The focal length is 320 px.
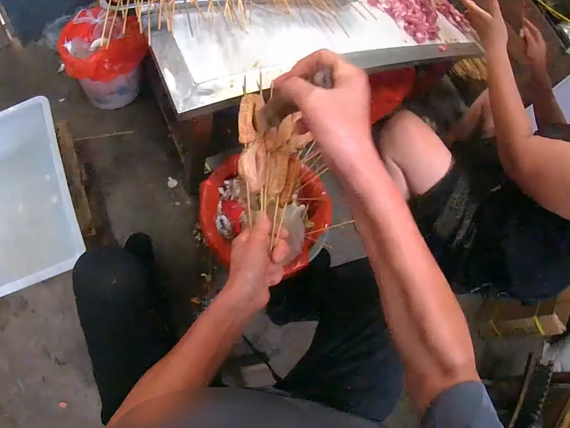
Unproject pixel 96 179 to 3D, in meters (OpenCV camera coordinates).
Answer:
(-0.544, -0.095, 0.813)

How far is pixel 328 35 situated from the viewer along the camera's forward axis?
19.75 inches

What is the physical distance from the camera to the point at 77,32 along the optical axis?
2.075 ft

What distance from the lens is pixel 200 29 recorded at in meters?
0.429

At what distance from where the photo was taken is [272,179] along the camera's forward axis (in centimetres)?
44.2

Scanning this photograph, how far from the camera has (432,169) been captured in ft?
2.134

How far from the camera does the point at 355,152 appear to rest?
0.267 m

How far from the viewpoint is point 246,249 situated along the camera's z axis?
1.320ft

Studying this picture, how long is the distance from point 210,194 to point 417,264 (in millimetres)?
443

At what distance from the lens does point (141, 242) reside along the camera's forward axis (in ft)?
2.508

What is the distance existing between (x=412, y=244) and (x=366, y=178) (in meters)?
0.073

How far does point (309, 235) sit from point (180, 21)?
47.4cm

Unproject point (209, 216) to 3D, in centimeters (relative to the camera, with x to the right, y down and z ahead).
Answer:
(-14.7, 0.5, 61.4)

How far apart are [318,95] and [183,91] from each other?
221mm

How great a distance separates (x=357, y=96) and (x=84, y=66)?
0.673 meters

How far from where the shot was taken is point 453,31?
663 millimetres

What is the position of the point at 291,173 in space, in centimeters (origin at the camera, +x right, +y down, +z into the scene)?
(0.9, -5.5, 43.7)
